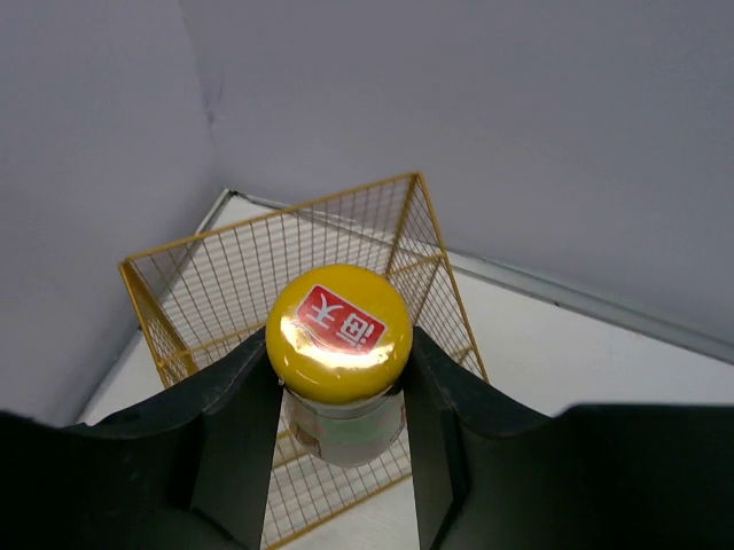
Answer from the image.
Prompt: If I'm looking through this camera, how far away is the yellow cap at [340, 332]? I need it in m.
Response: I'd say 0.110 meters.

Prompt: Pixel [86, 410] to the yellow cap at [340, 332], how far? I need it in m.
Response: Around 0.523 meters, point to point.

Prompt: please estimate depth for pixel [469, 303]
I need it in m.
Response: 0.615 meters.

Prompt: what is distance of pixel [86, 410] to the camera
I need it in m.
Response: Its depth is about 0.509 meters.

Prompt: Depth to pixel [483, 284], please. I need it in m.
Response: I'd say 0.633 meters.

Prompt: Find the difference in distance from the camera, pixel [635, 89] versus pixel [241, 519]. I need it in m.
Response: About 0.293 meters.

